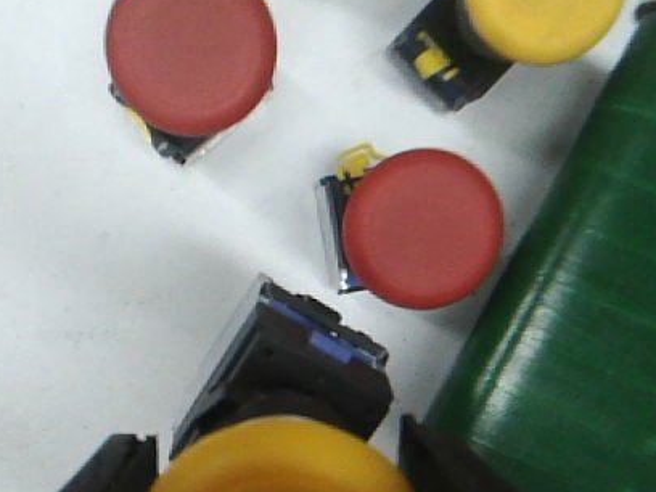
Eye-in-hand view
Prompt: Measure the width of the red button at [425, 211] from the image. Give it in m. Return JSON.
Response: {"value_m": 0.037}

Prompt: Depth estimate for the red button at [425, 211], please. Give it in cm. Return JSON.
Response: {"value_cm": 18.4}

